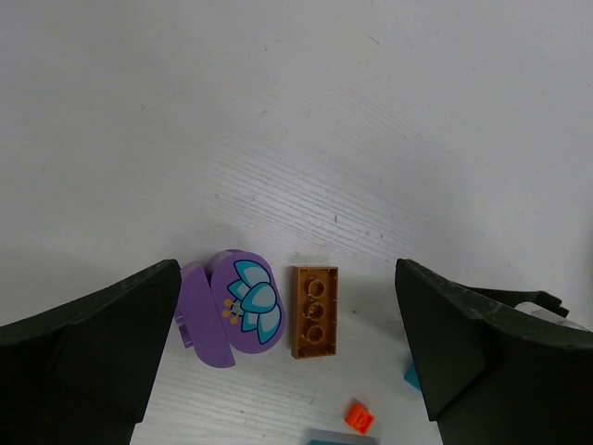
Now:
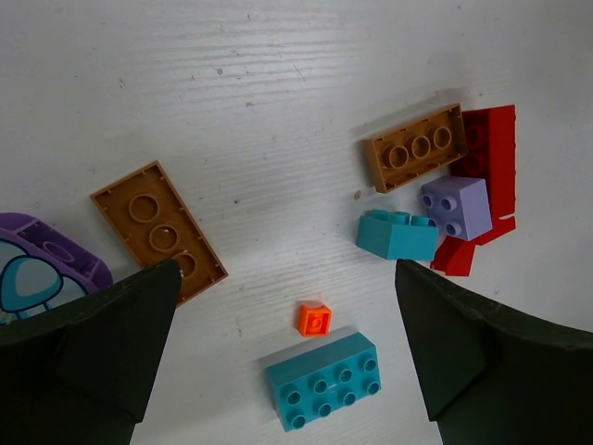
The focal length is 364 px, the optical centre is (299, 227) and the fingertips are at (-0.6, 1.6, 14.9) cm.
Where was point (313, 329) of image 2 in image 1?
[358, 424]
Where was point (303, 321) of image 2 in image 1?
[354, 414]
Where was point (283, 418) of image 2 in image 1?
out of view
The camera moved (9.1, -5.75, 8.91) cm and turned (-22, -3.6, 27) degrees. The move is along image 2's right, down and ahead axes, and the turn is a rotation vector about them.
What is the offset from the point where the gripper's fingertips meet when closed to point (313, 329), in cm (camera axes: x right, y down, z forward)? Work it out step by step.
In image 1: (358, 424)
Lens distortion: small
Corrected for the turn = (358, 424) rotated by (22, 3.6, -27) degrees = (420, 227)
Disparity in x = 420 - 313 = 107 px
Pixels from centre = 420 - 299 = 121 px
Depth = (focal length * move right - pixels from centre * move ahead) / disparity = (364 * 9.1 - 121 * 8.91) / 107 = (3312.4 - 1078.11) / 107 = 2234.29 / 107 = 20.9 cm
Right of the camera = (x - centre x) * depth / focal length = (313 - 299) * 20.9 / 364 = 0.8 cm
Down from the camera = (y - centre y) * depth / focal length = (329 - 227) * 20.9 / 364 = 5.9 cm
Offset = (right, down, depth) - fingertips = (0.8, 5.9, 20.9) - (-0.6, 1.6, 14.9) = (1.4, 4.3, 6.0) cm
Between the fingers? no
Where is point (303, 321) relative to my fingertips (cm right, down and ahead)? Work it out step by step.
In image 1: (354, 414)
Lens distortion: small
Corrected for the turn = (354, 414) rotated by (22, 3.6, -27) degrees = (413, 221)
Disparity in x = 413 - 303 = 110 px
Pixels from centre = 413 - 299 = 114 px
Depth = (focal length * move right - pixels from centre * move ahead) / disparity = (364 * 9.1 - 114 * 8.91) / 110 = (3312.4 - 1015.74) / 110 = 2296.66 / 110 = 20.9 cm
Right of the camera = (x - centre x) * depth / focal length = (303 - 299) * 20.9 / 364 = 0.2 cm
Down from the camera = (y - centre y) * depth / focal length = (321 - 227) * 20.9 / 364 = 5.4 cm
Offset = (right, down, depth) - fingertips = (0.2, 5.4, 20.9) - (-0.6, 1.6, 14.9) = (0.8, 3.8, 6.0) cm
Between the fingers? no
